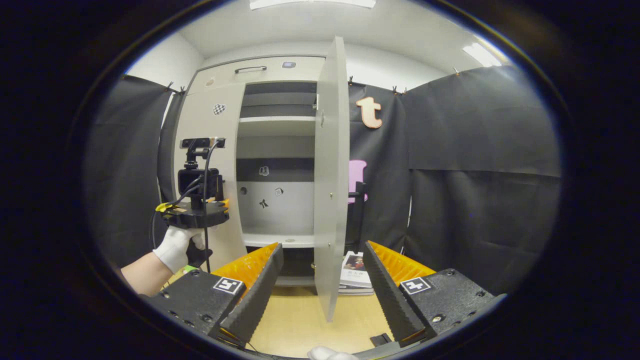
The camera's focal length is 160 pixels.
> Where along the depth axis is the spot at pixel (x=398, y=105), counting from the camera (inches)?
Roughly 18.3 in
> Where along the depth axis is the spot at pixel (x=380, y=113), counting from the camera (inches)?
Roughly 18.0 in
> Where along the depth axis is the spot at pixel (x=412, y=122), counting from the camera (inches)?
Roughly 17.8 in
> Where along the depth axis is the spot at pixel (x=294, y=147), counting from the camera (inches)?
Roughly 16.3 in
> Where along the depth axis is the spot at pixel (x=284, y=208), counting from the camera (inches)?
Roughly 17.1 in
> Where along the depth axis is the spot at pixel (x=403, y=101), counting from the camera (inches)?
Roughly 18.2 in
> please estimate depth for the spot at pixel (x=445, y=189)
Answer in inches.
Roughly 15.0 in
